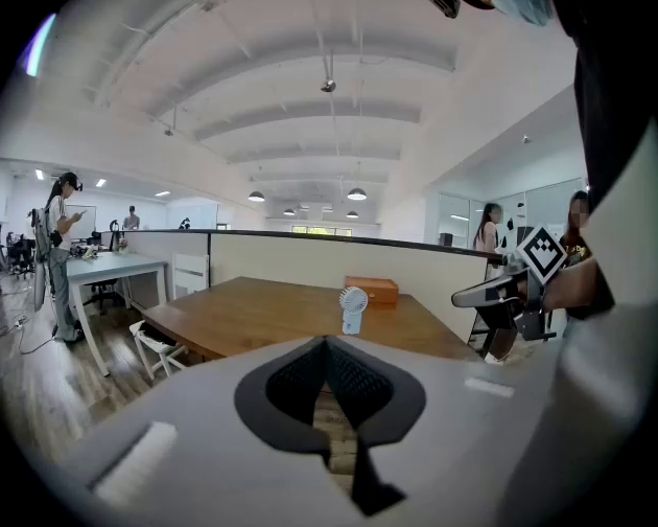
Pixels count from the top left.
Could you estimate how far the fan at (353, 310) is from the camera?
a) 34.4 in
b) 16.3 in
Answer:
b
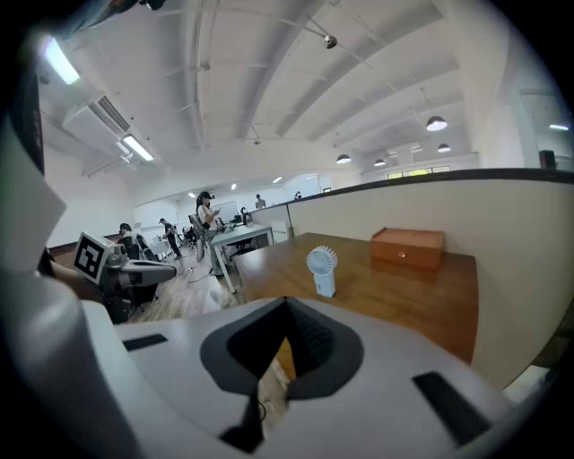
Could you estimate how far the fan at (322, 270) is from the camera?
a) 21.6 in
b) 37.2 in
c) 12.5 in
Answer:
c
